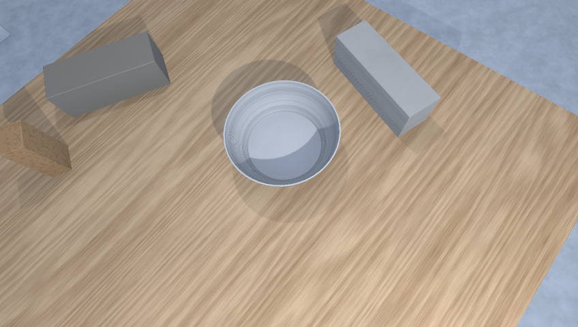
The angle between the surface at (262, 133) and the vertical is 90 degrees.
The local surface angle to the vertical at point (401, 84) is 90 degrees.
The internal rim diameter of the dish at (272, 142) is 13 cm.
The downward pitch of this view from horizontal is 69 degrees.
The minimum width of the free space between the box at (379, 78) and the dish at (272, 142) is 6 cm.
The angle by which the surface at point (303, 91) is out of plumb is 21 degrees.
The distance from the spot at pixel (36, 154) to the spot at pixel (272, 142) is 27 cm.
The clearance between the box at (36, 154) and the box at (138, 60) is 4 cm.
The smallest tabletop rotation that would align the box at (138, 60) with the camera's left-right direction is 21 degrees.
